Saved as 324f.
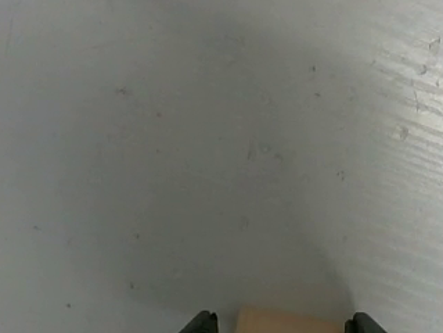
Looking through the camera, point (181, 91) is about 13 cm away.
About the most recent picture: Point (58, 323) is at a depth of 16 cm.
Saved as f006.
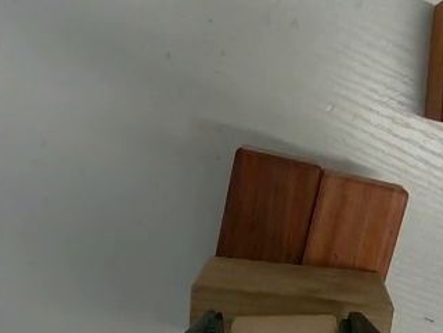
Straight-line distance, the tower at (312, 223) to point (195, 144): 7 cm.
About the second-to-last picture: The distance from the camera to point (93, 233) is 15 cm.
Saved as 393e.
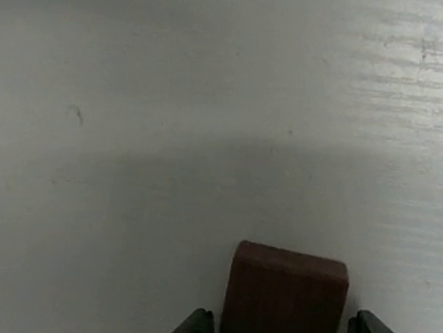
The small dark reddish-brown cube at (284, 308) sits 13 cm from the camera.
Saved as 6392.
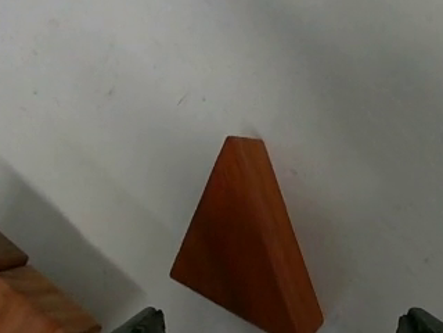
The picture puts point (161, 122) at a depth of 18 cm.
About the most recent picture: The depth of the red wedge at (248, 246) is 14 cm.
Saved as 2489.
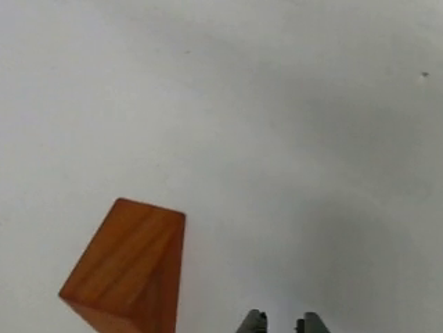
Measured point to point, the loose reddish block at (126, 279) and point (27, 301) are 7 cm apart.
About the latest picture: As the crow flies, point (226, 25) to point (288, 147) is 4 cm.
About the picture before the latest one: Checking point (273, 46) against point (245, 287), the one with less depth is point (245, 287).
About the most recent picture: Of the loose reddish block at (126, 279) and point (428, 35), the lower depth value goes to point (428, 35).
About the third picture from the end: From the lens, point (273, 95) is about 14 cm away.
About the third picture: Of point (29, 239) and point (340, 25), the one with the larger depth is point (29, 239).
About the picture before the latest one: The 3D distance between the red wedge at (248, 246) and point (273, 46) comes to 6 cm.
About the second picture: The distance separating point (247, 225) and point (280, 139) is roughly 5 cm.
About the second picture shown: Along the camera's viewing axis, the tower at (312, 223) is 18 cm out.
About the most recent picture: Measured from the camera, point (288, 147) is 17 cm away.
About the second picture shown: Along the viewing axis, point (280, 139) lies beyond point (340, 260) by 4 cm.
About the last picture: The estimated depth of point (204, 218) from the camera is 19 cm.
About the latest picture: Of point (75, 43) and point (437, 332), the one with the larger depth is point (75, 43).
